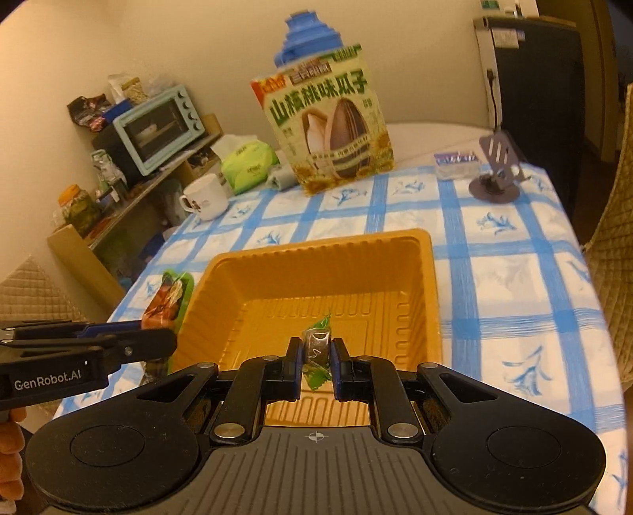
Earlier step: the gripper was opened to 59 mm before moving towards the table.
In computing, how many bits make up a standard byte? Eight
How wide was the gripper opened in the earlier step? 59 mm
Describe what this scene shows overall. A black gripper is in front of a table covered with a blue and white checked cloth, with a small green-wrapped item between its jaws. An orange-yellow plastic tray sits on the table, with a snack bag, a white mug, a green pack and other items around it. A microwave on a shelf and a dark cabinet or fridge are in the background.
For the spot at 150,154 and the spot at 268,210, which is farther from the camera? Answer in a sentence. Comparing how far the spot at 150,154 and the spot at 268,210 are from the camera, the farther is the spot at 150,154.
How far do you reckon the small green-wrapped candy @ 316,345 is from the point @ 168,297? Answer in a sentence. Measured in 3D, the distance from the small green-wrapped candy @ 316,345 to the point @ 168,297 is 4 inches.
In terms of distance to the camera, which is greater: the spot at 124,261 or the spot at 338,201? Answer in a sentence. In this photo, of the spot at 124,261 and the spot at 338,201, the more distant one is the spot at 124,261.
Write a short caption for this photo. Gripper reaching over a tabletop tray
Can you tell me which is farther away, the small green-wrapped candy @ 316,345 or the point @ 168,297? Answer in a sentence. Comparing how far the small green-wrapped candy @ 316,345 and the point @ 168,297 are from the camera, the farther is the point @ 168,297.
